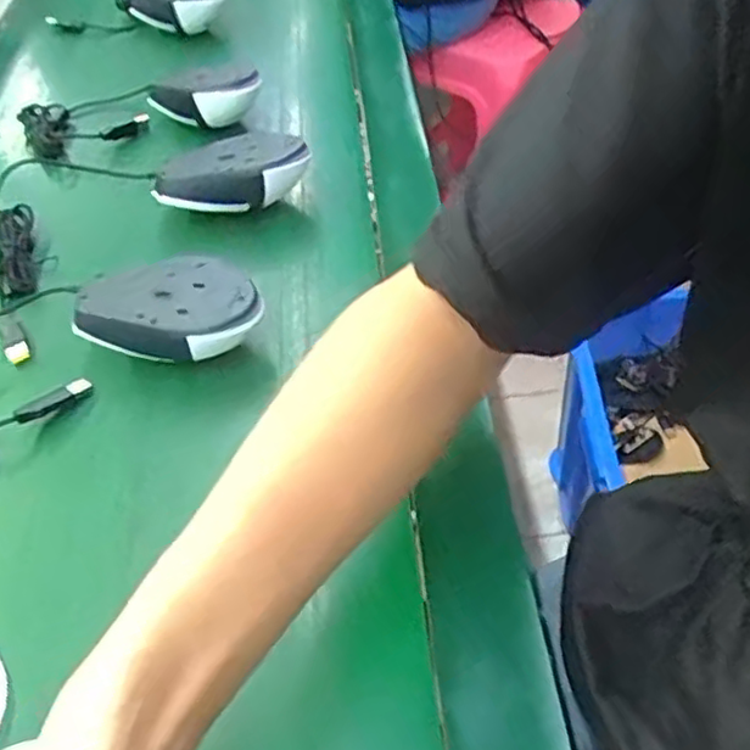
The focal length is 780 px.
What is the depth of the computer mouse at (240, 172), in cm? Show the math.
Edge pixels: (153, 196), (310, 154)
Physical size ≈ 12.5 cm
Apparent size = √((310 - 153)² + (196 - 154)²) = 163 px
Distance from the camera = focal length · physical size / apparent size = 780 · 12.5 / 163 = 59.8 cm
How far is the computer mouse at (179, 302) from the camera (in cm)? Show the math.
Edge pixels: (74, 308), (263, 308)
Physical size ≈ 12.0 cm
Apparent size = 263 - 74 = 189 px
Distance from the camera = focal length · physical size / apparent size = 780 · 12.0 / 189 = 49.5 cm
